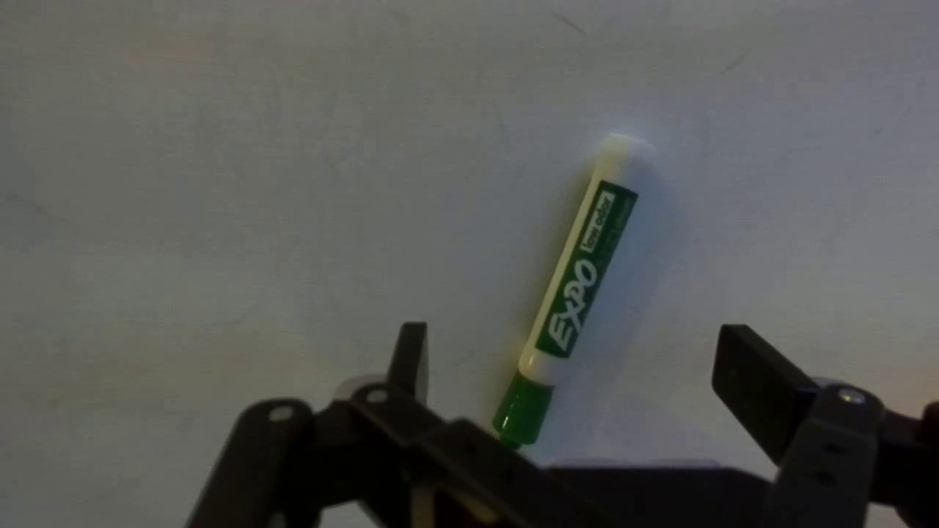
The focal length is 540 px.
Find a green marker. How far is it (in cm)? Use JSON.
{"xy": [607, 202], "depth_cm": 19.8}
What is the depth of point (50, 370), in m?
0.21
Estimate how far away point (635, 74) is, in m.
0.20
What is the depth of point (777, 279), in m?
0.21
